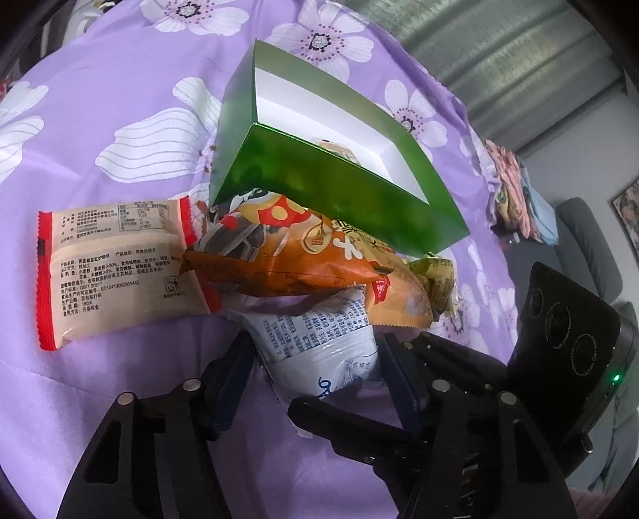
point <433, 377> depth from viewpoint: 3 inches
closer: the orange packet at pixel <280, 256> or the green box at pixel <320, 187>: the orange packet
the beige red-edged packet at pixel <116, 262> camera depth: 3 inches
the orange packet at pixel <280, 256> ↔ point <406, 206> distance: 5 inches
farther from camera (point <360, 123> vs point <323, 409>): point <360, 123>
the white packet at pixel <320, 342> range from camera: 4 inches
